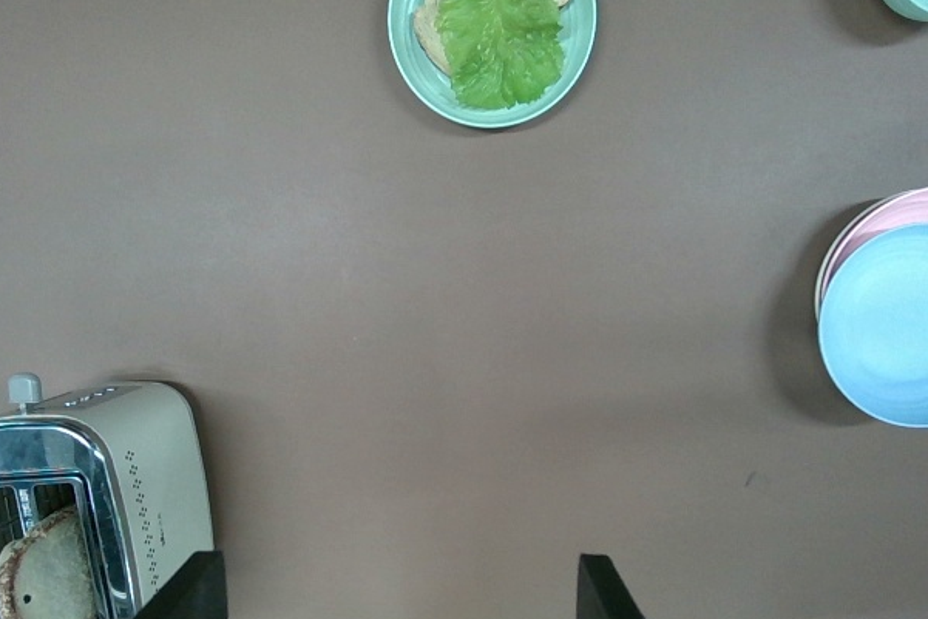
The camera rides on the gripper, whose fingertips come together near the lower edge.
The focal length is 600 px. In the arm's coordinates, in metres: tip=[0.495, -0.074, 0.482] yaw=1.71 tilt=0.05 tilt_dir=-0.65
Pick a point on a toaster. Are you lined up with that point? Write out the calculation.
Toaster: pixel (113, 449)
Going straight down, the gripper lands at: (445, 367)
Gap right in the image ≈ -0.278 m
Gap up in the image ≈ -0.046 m
Image right, in the arm's axes = (cos(yaw), sin(yaw)) = (cos(1.71), sin(1.71)) = (-0.139, 0.990)
Image up, in the arm's axes = (-sin(yaw), cos(yaw)) = (-0.990, -0.139)
Move = gap right × image right + gap up × image up = -0.278 × (-0.139, 0.990) + (-0.046) × (-0.990, -0.139) = (0.084, -0.269) m
Target = tip + move = (0.495, -0.074) + (0.084, -0.269) = (0.579, -0.343) m
Distance to move = √(0.084² + (-0.269)²) = 0.282 m
Lined up (within 0.02 m)? 0.282 ≥ 0.02, so no
